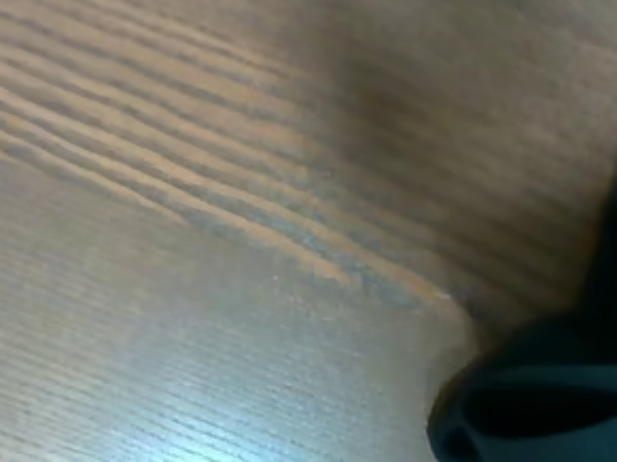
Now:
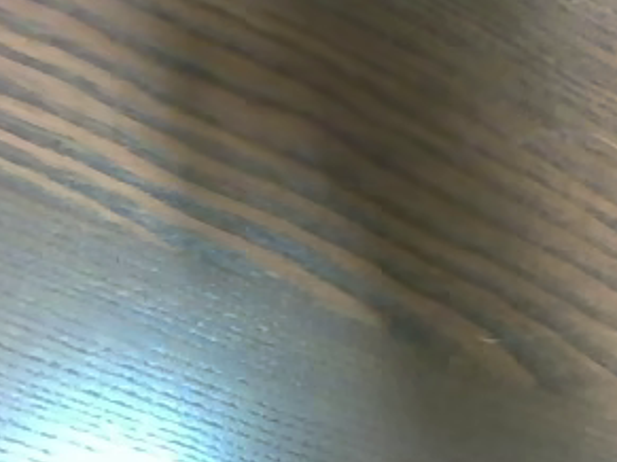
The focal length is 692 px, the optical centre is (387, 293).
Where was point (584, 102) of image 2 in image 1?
[515, 105]
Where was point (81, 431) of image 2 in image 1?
[124, 364]
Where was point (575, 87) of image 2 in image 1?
[507, 94]
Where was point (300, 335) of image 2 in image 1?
[288, 293]
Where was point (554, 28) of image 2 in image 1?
[486, 49]
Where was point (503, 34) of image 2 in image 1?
[444, 57]
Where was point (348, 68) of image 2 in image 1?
[322, 89]
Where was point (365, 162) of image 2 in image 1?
[337, 158]
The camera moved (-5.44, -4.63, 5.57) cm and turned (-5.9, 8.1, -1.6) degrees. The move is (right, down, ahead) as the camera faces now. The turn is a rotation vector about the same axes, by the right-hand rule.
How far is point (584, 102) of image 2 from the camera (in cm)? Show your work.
Same point in image 1: (515, 105)
Lens distortion: small
Without the rotation = (515, 105) rotated by (5.9, -8.1, 1.6) degrees = (425, 32)
Parallax in x = 425 - 584 = -159 px
Pixels from centre = 425 - 387 = 38 px
Depth = (focal length * move right - pixels from centre * move ahead) / parallax = (692 * (-5.44) - 38 * 5.57) / (-159) = (-3764.48 - 211.66) / (-159) = -3976.14 / (-159) = 25.0 cm
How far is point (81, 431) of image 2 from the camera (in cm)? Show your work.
Same point in image 1: (124, 364)
Lens distortion: small
Without the rotation = (124, 364) rotated by (5.9, -8.1, 1.6) degrees = (5, 286)
Parallax in y = 286 - 431 = -145 px
Pixels from centre = 286 - 293 = -7 px
Depth = (focal length * move down - pixels from centre * move ahead) / parallax = (692 * (-4.63) - (-7) * 5.57) / (-145) = (-3203.96 - (-38.99)) / (-145) = -3164.97 / (-145) = 21.8 cm
